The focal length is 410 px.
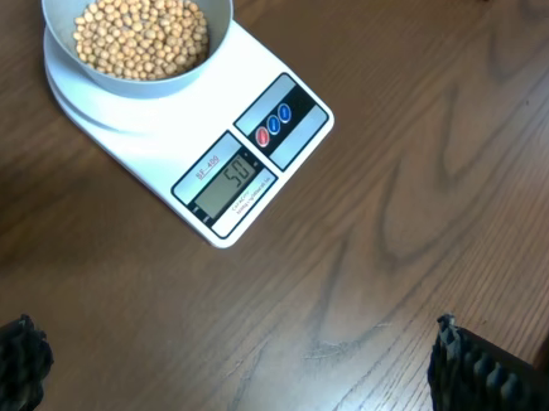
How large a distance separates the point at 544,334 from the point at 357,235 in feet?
0.614

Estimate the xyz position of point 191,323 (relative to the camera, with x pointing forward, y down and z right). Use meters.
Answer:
(0.297, 0.087, -0.062)

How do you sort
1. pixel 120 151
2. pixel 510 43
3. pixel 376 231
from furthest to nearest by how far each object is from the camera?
pixel 510 43, pixel 376 231, pixel 120 151

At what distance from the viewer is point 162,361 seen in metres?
0.286

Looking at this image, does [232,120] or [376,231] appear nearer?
[232,120]

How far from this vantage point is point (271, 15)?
0.377 m

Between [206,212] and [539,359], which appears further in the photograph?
[539,359]

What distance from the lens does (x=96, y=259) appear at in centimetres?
29.0

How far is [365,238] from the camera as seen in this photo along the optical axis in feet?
1.143

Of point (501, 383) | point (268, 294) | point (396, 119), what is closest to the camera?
point (501, 383)

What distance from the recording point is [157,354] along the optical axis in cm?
28.6

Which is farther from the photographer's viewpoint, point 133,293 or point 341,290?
point 341,290

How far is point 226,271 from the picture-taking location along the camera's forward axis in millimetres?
313

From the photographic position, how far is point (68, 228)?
0.951ft

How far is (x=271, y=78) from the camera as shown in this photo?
336 millimetres

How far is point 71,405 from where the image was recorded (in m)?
0.265

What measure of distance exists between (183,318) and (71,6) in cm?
23.1

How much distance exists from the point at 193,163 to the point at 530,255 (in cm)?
31.2

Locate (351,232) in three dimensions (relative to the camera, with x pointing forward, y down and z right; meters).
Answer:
(0.347, 0.022, 0.063)

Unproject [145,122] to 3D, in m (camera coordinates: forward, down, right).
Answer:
(0.287, -0.059, -0.093)

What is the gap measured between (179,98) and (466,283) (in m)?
0.282

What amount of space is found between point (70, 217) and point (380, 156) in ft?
0.859

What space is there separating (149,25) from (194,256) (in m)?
0.173
